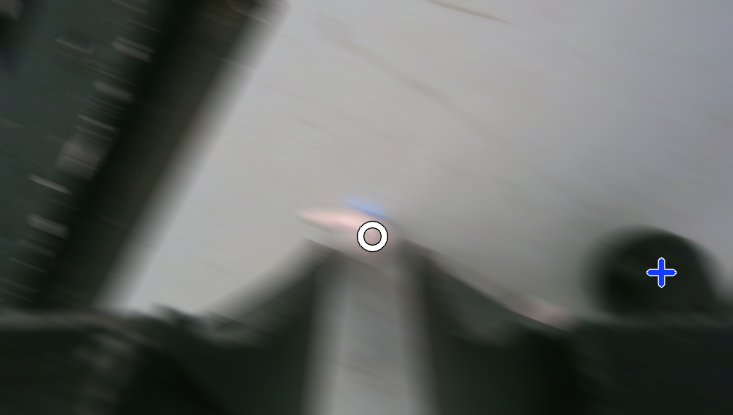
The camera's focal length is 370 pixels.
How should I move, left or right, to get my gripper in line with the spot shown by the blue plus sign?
right

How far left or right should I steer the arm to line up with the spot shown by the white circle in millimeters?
right by 2 mm

